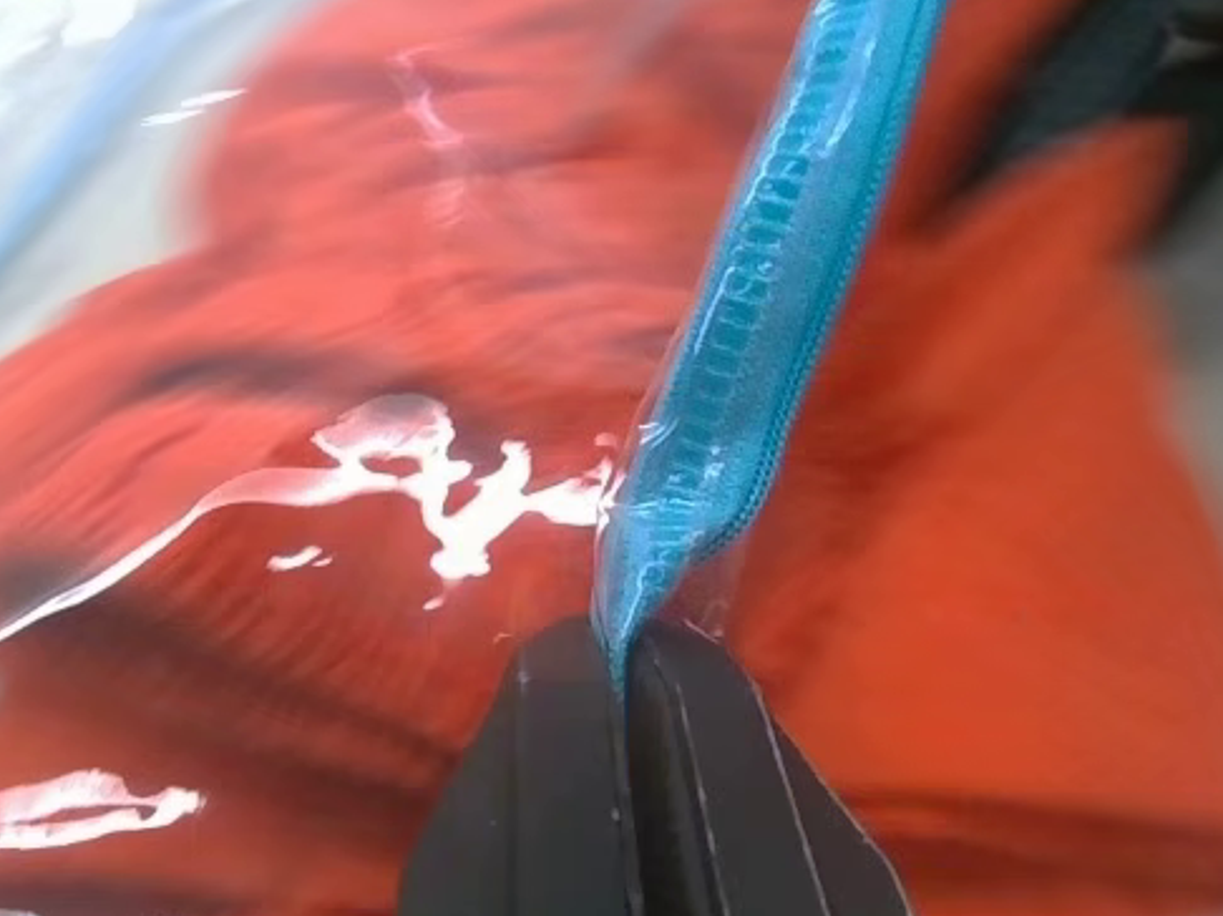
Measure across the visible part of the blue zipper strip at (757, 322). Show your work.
True size ≈ 1.3 cm
Edges: (699, 299), (825, 349)
Size in pixels = √((825 - 699)² + (349 - 299)²) = 136 px
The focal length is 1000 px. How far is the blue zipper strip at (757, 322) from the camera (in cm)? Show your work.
Distance from the camera = focal length × true size / size in pixels = 1000 × 1.3 / 136 = 9.6 cm
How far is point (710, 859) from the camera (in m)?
0.06
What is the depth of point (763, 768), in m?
0.07
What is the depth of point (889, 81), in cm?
9.5
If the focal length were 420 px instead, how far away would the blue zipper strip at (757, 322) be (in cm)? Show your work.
Distance from the camera = focal length × true size / size in pixels = 420 × 1.3 / 136 = 4.0 cm
